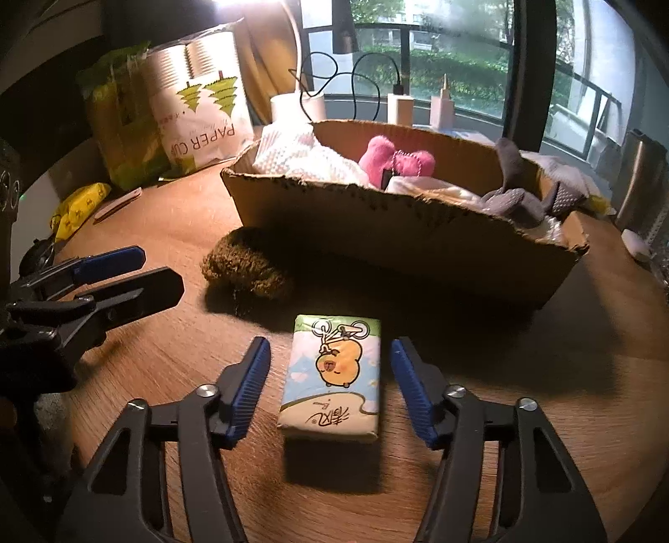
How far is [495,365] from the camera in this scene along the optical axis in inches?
5.06

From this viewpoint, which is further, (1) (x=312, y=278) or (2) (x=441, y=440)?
(1) (x=312, y=278)

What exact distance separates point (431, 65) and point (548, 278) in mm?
1857

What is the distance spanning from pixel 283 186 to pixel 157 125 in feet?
1.02

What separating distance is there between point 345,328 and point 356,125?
20.5cm

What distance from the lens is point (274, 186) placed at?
0.16 metres

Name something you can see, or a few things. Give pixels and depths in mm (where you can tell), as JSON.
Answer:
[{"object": "box", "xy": [397, 234], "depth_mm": 151}, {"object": "tissue pack", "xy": [333, 376], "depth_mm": 113}, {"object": "yellow packet", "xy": [80, 205]}, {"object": "pink plush", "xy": [393, 161], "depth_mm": 209}]

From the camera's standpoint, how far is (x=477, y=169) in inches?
8.00

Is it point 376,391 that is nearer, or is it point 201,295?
point 376,391

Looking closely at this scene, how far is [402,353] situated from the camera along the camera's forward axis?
0.320 ft

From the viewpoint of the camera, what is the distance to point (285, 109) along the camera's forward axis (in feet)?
1.18

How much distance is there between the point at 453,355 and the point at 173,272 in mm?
160

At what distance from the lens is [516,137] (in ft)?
1.15

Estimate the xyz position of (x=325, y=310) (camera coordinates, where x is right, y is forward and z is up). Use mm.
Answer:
(-4, 168, -25)

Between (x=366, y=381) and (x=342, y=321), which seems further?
(x=342, y=321)

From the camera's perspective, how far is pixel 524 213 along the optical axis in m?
0.13

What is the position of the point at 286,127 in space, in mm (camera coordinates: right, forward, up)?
(-43, 220, 142)

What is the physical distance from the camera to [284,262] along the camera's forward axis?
168 millimetres
